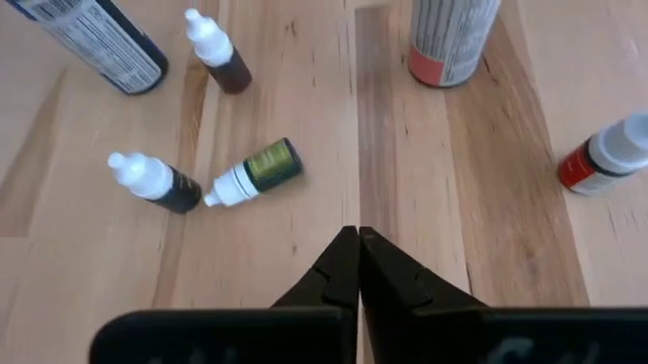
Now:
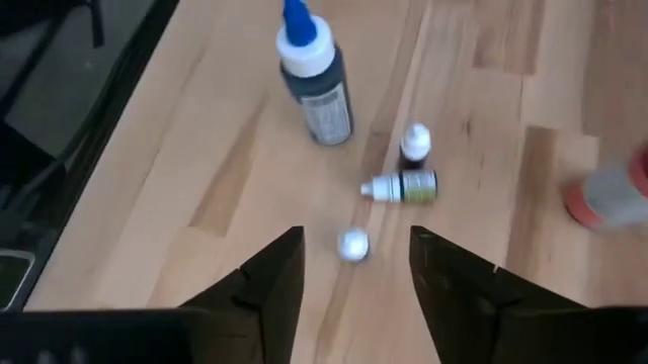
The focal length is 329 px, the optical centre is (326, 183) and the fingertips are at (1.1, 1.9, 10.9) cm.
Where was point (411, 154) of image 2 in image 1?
[205, 56]
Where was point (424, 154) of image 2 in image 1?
[226, 55]
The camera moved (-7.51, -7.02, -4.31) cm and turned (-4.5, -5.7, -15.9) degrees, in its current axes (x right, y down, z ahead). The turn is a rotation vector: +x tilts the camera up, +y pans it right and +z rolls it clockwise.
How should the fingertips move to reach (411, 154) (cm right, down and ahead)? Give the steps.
In image 1: (205, 56)
Lens distortion: small
With the camera's turn undone = (205, 56) rotated by (4.5, 5.7, 15.9) degrees = (280, 5)
Parallax in y = 5 - 154 = -149 px
Pixels from centre = 5 - 183 = -178 px
Depth = (focal length * move down - pixels from centre * move ahead) / parallax = (329 * (-7.02) - (-178) * (-4.31)) / (-149) = (-2309.58 - 767.18) / (-149) = -3076.76 / (-149) = 20.6 cm
Right of the camera = (x - centre x) * depth / focal length = (411 - 326) * 20.6 / 329 = 5.3 cm
Down from the camera = (y - centre y) * depth / focal length = (154 - 183) * 20.6 / 329 = -1.8 cm
Offset = (right, down, depth) - fingertips = (5.3, -1.8, 20.6) - (1.1, 1.9, 10.9) = (4.2, -3.7, 9.7) cm
Between the fingers? no
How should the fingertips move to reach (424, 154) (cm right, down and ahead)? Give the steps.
In image 1: (226, 55)
Lens distortion: small
With the camera's turn undone = (226, 55) rotated by (4.5, 5.7, 15.9) degrees = (300, 9)
Parallax in y = 9 - 154 = -145 px
Pixels from centre = 9 - 183 = -174 px
Depth = (focal length * move down - pixels from centre * move ahead) / parallax = (329 * (-7.02) - (-174) * (-4.31)) / (-145) = (-2309.58 - 749.94) / (-145) = -3059.52 / (-145) = 21.1 cm
Right of the camera = (x - centre x) * depth / focal length = (424 - 326) * 21.1 / 329 = 6.3 cm
Down from the camera = (y - centre y) * depth / focal length = (154 - 183) * 21.1 / 329 = -1.9 cm
Offset = (right, down, depth) - fingertips = (6.3, -1.9, 21.1) - (1.1, 1.9, 10.9) = (5.2, -3.8, 10.2) cm
Between the fingers? no
